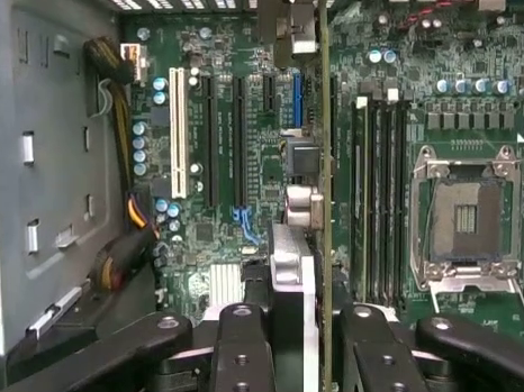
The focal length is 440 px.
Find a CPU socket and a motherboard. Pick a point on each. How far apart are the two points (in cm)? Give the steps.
CPU socket: at (463, 200), depth: about 30.6 cm
Motherboard: at (459, 100), depth: about 30.4 cm
Offset in the image plane: about 6.9 cm
Depth offset = 30.6 - 30.4 = 0.2 cm
Distance = sqrt(offset in the image plane^2 + depth offset^2) = sqrt(6.9^2 + 0.2^2) = 6.9 cm
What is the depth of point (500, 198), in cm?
30.7
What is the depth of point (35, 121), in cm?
19.3
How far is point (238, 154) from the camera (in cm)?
29.7
